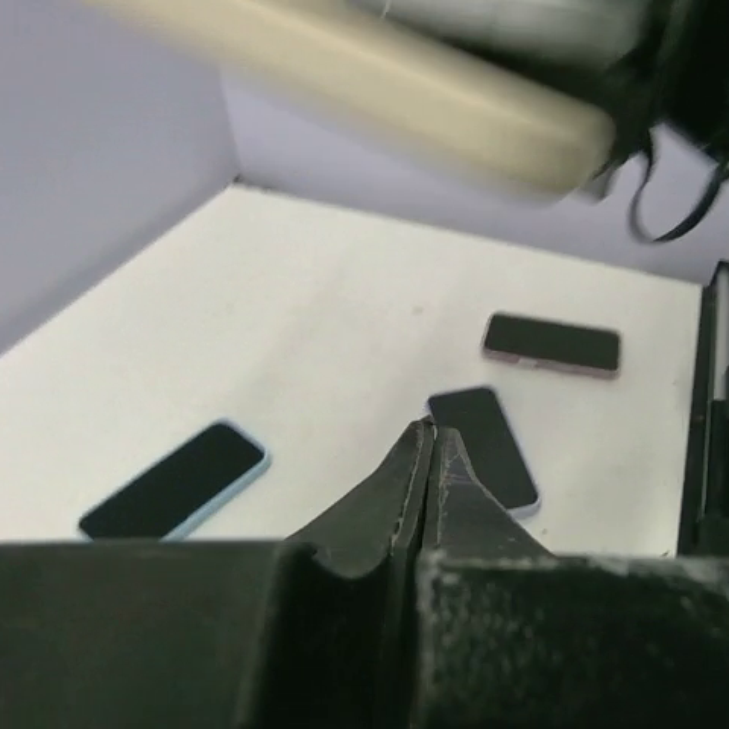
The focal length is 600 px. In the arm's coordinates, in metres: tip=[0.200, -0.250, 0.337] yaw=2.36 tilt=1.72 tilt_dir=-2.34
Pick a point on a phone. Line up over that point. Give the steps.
Phone: at (193, 482)
Going straight down, the gripper lands: below the picture
Error right in the picture ≈ -0.213 m
Error up in the picture ≈ 0.211 m
Picture right, in the arm's axes = (cos(yaw), sin(yaw)) = (cos(2.36), sin(2.36)) = (-0.710, 0.704)
Picture up, in the arm's axes = (-sin(yaw), cos(yaw)) = (-0.704, -0.710)
Move = error right * picture right + error up * picture up = -0.213 * (-0.710, 0.704) + 0.211 * (-0.704, -0.710) = (0.003, -0.300) m
Goal = tip + move = (0.200, -0.250) + (0.003, -0.300) = (0.203, -0.550) m
Distance to move = sqrt(0.003^2 + (-0.300)^2) = 0.300 m
Lined up to begin with (within 0.02 m)? 0.300 >= 0.02, so no
